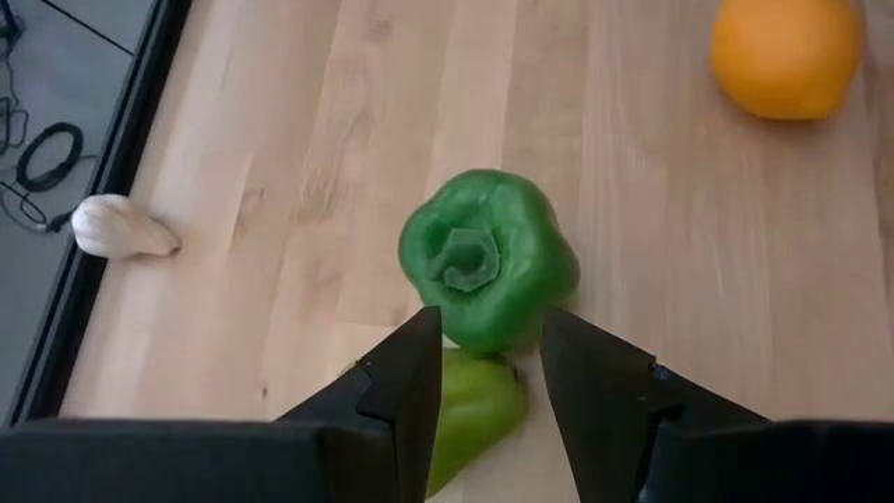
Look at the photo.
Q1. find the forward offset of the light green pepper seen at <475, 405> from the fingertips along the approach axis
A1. approximately 7.4 cm

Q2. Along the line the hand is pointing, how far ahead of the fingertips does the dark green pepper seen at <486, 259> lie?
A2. approximately 7.6 cm

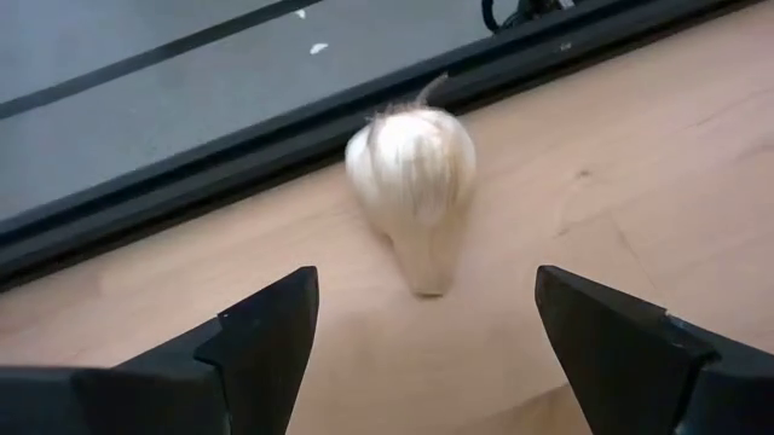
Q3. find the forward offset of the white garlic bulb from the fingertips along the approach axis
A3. approximately 2.0 cm

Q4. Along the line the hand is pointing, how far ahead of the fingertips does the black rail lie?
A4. approximately 5.2 cm

